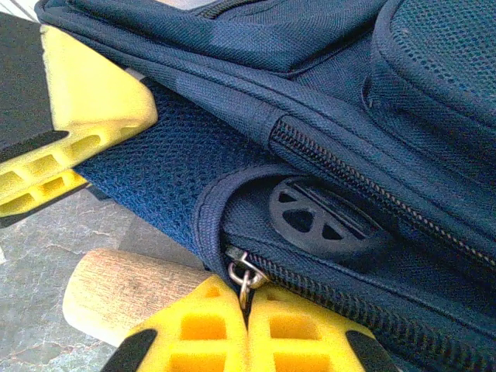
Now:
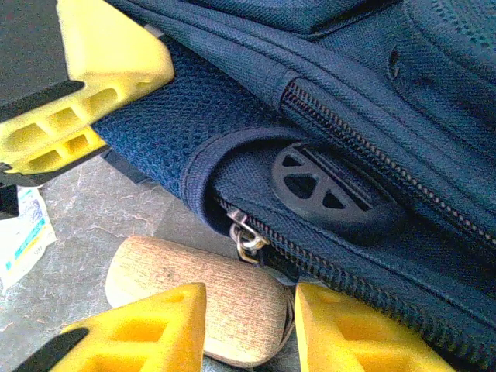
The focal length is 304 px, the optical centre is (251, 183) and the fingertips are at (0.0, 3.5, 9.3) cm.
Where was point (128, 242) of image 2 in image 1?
[90, 255]
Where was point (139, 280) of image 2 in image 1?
[101, 294]
